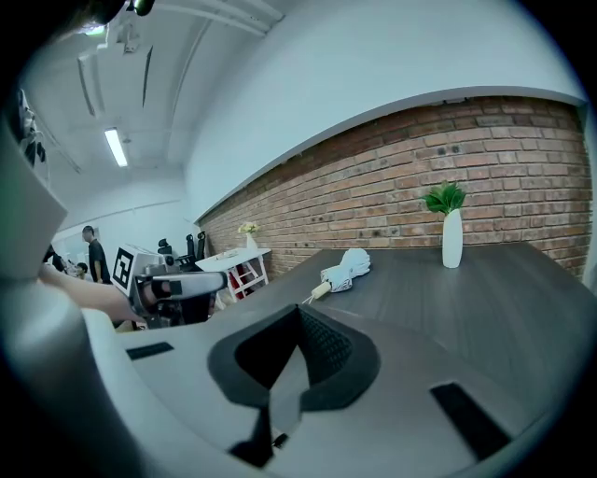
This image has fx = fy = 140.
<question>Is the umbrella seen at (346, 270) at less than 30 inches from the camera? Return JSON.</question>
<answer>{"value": true}</answer>
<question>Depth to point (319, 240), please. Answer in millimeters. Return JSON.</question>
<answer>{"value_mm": 983}</answer>
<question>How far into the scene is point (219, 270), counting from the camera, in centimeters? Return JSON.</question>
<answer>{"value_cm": 101.7}</answer>
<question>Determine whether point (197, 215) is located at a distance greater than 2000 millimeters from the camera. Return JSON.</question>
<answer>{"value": true}</answer>
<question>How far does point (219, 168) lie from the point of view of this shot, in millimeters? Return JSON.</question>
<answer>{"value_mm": 1478}</answer>
